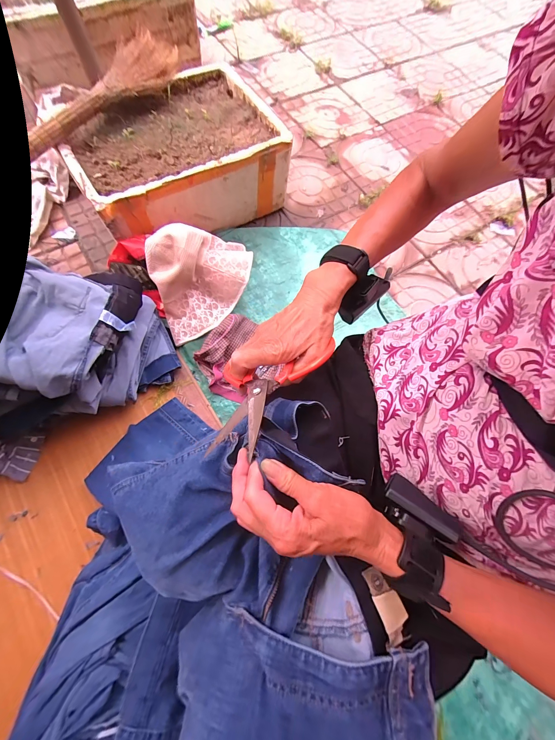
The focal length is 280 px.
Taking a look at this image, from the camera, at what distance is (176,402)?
2.205ft

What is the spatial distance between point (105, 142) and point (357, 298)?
0.880 m

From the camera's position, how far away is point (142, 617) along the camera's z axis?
468mm

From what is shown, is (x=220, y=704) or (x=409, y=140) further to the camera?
(x=409, y=140)

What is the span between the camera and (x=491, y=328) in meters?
0.222

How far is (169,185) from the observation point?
673mm

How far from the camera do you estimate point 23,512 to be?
61.3cm

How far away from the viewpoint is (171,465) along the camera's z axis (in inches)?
11.75

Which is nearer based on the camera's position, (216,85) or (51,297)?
(51,297)

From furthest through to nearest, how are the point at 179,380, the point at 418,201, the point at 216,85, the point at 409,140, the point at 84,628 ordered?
the point at 409,140 > the point at 216,85 > the point at 179,380 > the point at 84,628 > the point at 418,201

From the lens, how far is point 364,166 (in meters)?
0.984

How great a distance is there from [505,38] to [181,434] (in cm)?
238.9

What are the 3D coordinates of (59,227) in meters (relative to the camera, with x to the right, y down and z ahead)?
(-0.711, -0.465, 0.900)

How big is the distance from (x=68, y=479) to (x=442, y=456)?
76.4cm

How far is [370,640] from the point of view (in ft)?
0.798

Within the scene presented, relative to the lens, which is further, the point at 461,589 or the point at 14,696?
the point at 14,696

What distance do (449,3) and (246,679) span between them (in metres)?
2.493

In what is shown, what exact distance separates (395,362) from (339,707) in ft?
1.063

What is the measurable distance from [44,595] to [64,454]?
0.907ft

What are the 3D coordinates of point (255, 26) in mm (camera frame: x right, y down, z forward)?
(-99, -1579, 1268)

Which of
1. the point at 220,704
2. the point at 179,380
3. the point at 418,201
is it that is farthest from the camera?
the point at 179,380

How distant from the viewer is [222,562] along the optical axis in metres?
0.268

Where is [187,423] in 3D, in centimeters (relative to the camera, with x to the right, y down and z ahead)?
(-21.4, 12.8, 65.6)
